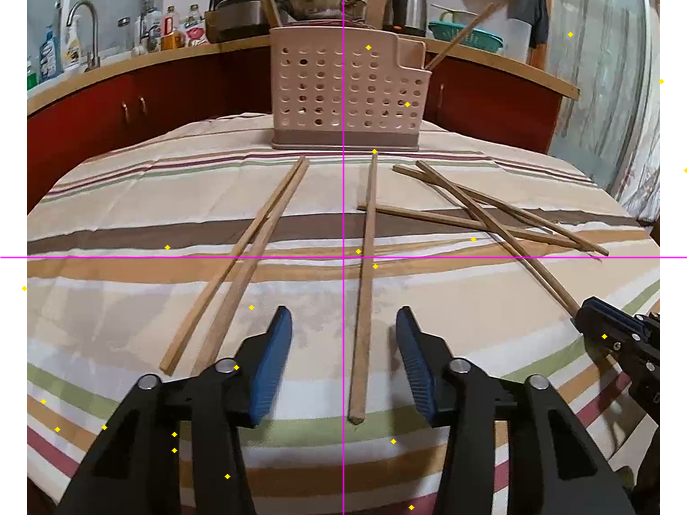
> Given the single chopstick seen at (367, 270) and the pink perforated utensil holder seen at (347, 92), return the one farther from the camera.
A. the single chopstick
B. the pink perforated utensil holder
B.
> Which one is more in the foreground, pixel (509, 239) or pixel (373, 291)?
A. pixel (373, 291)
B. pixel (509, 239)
A.
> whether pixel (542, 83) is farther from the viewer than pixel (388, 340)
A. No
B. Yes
B.
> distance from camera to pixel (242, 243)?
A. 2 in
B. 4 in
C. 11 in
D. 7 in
D.
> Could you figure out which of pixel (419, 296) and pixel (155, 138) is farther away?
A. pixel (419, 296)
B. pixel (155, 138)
B.
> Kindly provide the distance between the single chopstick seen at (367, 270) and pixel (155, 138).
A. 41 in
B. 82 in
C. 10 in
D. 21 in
D.
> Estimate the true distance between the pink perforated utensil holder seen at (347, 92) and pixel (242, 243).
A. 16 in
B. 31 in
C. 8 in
C.
